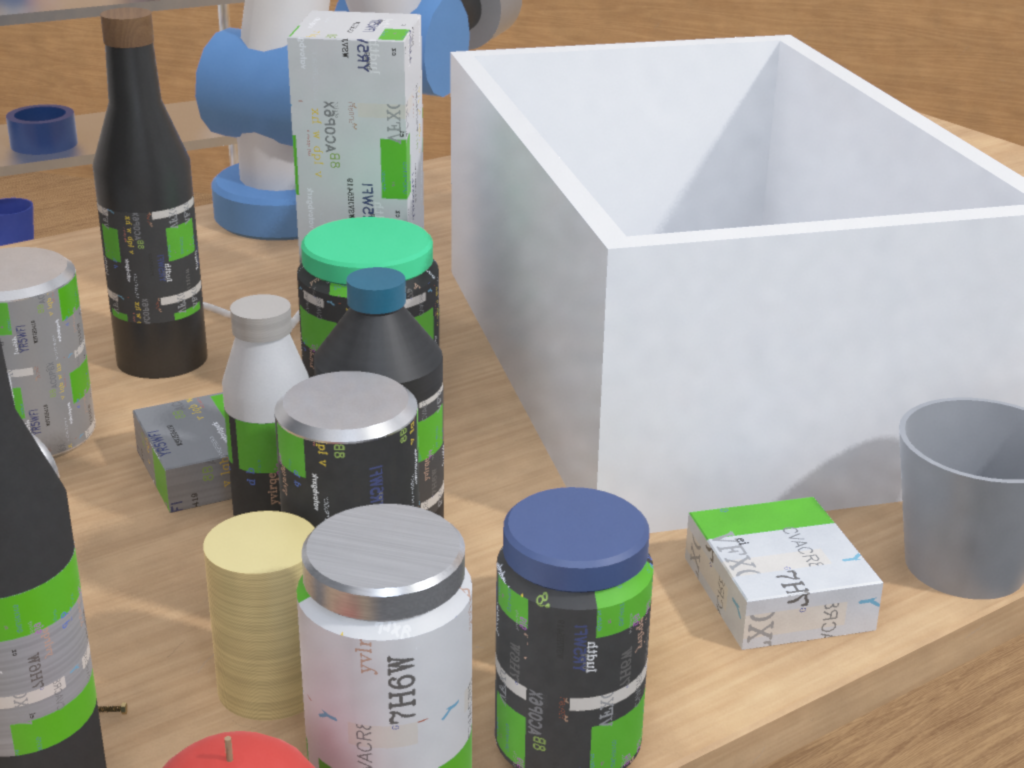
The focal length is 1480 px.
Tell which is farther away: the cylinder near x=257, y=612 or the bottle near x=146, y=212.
The bottle.

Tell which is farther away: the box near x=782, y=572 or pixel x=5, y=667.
The box near x=782, y=572.

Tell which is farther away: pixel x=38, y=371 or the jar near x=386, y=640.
Pixel x=38, y=371.

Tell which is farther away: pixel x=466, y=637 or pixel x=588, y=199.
Pixel x=588, y=199.

